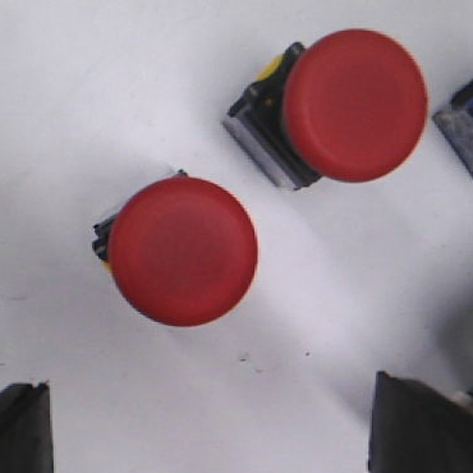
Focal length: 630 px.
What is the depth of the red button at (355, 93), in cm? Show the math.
Actual size ≈ 3.7 cm
Edges: (355, 30), (355, 180)
Size in the image = 180 - 30 = 150 px
Depth = focal length * actual size / size in the image = 630 * 3.7 / 150 = 15.5 cm
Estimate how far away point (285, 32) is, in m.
0.23
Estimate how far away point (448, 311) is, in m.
0.26
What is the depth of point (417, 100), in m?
0.16
